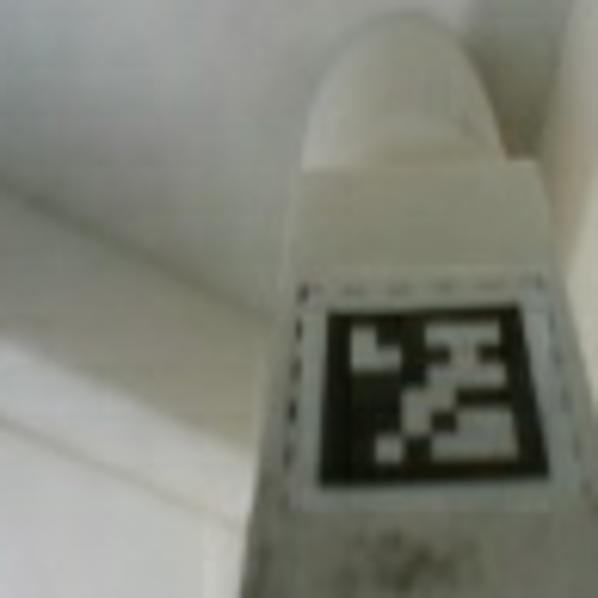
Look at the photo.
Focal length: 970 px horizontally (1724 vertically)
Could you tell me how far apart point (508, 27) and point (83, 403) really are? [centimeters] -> 7.1 centimeters
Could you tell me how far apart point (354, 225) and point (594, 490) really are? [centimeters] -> 4.0 centimeters
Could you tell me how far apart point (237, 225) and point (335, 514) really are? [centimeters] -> 8.4 centimeters
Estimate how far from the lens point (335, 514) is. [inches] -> 3.1 inches
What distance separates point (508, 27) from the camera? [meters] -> 0.150 meters
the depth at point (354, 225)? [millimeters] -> 111 millimeters
